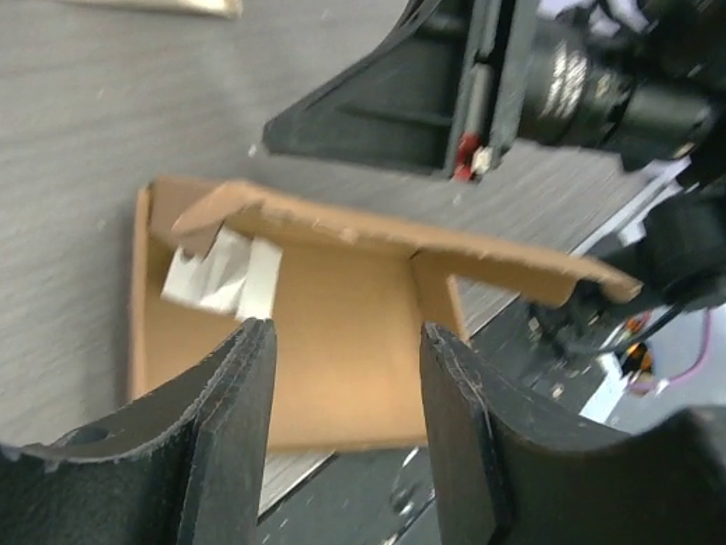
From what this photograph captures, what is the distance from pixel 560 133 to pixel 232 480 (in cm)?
21.7

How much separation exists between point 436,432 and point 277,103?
32.2 cm

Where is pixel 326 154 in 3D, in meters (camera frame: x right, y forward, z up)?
(-0.015, 0.233, 0.051)

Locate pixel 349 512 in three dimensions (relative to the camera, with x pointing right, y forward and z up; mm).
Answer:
(-8, 308, -135)

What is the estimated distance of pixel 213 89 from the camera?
14.34 inches

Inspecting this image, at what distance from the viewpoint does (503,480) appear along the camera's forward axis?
0.071 meters

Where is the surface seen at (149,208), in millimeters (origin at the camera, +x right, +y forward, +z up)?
(-109, 278, 33)

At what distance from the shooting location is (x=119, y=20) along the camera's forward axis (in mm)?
342

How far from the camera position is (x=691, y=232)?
40.9 cm

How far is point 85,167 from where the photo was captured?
296mm

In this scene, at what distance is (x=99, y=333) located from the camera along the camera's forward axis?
0.885 ft

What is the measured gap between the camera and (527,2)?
214mm

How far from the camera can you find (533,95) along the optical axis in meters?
0.234

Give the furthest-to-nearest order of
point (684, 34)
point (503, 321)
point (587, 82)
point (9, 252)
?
point (503, 321)
point (9, 252)
point (587, 82)
point (684, 34)

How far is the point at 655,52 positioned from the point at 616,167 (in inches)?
18.53

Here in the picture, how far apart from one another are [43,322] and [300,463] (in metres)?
0.150

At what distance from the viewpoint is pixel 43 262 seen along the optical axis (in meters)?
0.267

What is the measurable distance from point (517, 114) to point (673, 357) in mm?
464

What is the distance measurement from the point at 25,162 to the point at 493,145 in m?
0.235

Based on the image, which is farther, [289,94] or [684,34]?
[289,94]

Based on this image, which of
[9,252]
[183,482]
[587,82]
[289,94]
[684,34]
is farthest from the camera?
[289,94]

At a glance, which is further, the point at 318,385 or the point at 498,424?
the point at 318,385

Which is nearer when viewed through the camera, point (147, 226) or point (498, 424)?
point (498, 424)
